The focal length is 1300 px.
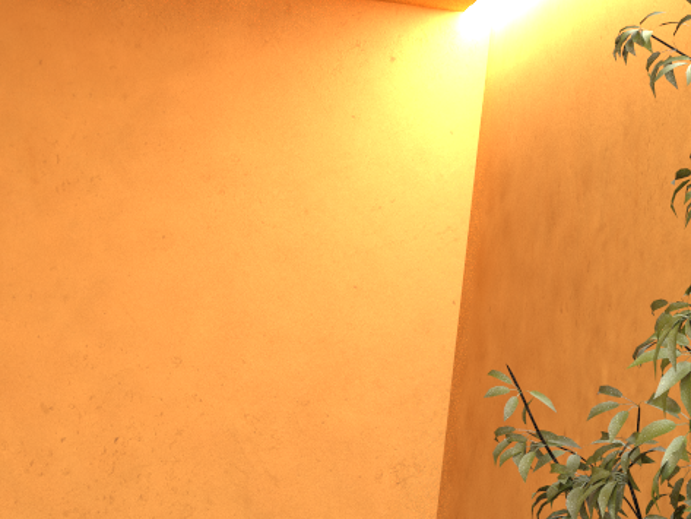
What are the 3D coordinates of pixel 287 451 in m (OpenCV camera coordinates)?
(-0.25, 0.81, 5.51)

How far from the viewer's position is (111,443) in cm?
540

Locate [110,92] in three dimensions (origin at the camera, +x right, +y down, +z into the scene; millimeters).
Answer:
(-999, -710, 5437)

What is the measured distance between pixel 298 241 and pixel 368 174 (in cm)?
42

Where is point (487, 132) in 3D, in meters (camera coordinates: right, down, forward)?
(0.59, -0.54, 5.55)

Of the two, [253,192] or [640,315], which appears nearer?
[640,315]

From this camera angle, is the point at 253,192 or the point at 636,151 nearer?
the point at 636,151

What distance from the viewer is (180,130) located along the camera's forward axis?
5483 mm

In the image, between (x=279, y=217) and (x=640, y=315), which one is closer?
(x=640, y=315)

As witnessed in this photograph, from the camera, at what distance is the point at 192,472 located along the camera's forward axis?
17.9 ft

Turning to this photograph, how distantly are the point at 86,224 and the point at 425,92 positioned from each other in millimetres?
1564

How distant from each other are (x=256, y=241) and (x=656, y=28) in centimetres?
220

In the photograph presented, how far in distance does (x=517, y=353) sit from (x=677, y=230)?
1.33 metres

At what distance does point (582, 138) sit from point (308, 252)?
5.16 ft

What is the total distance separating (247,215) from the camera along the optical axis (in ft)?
18.1

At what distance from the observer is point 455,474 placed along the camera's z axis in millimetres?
5392

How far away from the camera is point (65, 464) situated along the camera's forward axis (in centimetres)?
536

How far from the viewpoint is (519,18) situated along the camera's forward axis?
17.3 feet

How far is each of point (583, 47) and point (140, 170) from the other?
197 centimetres

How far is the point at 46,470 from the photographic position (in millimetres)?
5350

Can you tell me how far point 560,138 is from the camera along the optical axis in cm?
456
